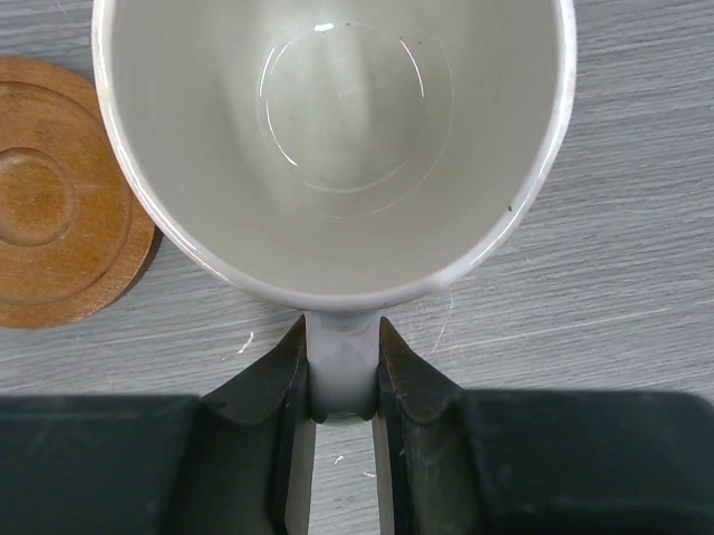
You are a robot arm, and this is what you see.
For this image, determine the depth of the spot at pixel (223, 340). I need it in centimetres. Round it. The camera is 20 cm from the spot at pixel (223, 340).
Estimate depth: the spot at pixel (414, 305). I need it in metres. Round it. 0.21 m or so.
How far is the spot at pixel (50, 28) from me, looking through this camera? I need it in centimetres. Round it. Looks like 18 cm.
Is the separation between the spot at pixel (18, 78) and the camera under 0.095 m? nope
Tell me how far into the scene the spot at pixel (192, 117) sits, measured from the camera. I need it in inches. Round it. Its depth is about 4 in.
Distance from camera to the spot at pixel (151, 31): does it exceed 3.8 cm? yep
